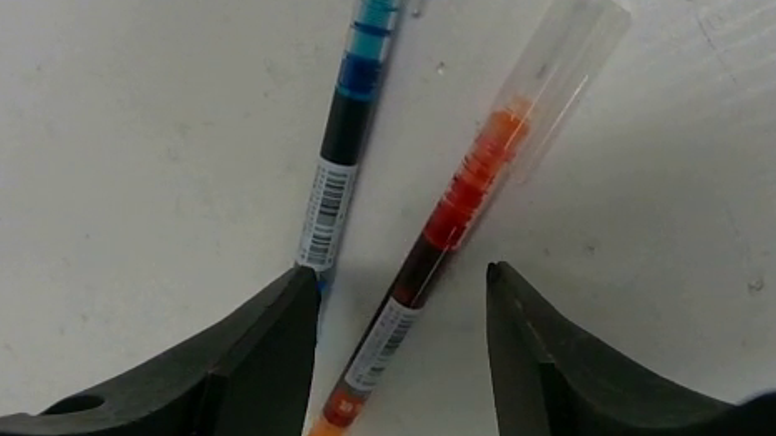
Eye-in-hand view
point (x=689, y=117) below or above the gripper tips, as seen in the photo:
above
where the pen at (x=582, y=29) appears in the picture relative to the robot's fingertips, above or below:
above
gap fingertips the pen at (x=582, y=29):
6.7cm
